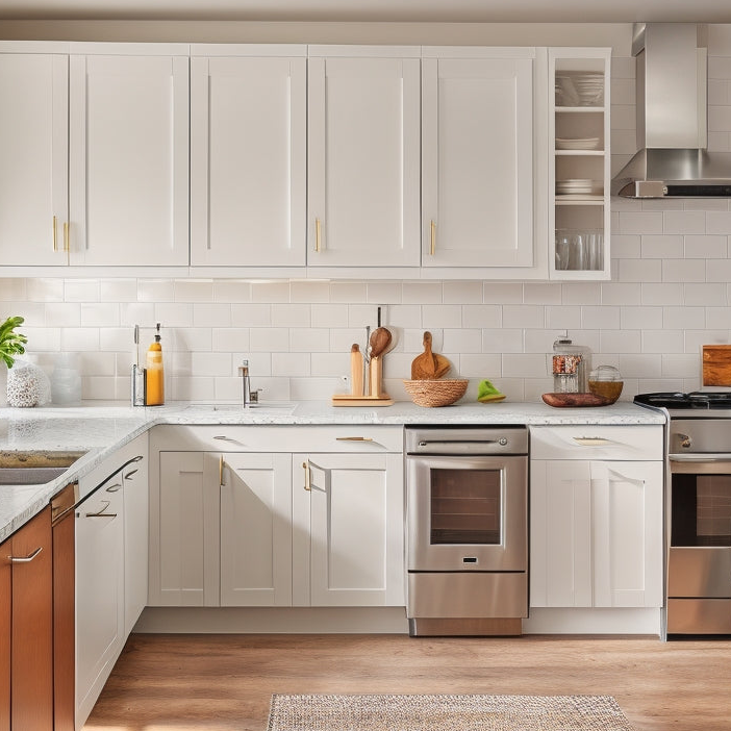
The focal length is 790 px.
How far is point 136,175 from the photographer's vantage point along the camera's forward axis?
3.41 m

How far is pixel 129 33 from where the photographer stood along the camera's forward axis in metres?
3.67

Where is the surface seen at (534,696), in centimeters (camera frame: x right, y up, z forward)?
(59, -115, 273)

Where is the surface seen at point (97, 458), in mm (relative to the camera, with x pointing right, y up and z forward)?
(-785, -273, 2293)

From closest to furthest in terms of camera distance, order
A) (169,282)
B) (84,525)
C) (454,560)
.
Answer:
(84,525)
(454,560)
(169,282)

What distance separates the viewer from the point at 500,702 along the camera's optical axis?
267 centimetres

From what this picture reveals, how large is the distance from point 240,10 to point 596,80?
1628 mm

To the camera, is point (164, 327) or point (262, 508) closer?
point (262, 508)

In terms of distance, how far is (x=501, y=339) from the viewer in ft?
12.5

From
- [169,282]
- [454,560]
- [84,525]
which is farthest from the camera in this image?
[169,282]

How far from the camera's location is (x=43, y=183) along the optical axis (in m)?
3.40

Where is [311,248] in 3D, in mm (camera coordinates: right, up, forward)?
(-235, 512, 3435)

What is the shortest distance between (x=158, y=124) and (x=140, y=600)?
1.99 metres

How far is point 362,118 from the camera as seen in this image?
11.2 feet

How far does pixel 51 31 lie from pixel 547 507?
3110mm

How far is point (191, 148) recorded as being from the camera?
134 inches

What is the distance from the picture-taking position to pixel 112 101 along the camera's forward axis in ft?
11.2

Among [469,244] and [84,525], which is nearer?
[84,525]

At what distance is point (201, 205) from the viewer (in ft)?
11.2

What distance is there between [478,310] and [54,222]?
1.97m

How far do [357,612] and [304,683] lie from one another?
54 cm

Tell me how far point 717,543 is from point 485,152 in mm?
1901

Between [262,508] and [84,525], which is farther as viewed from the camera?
[262,508]
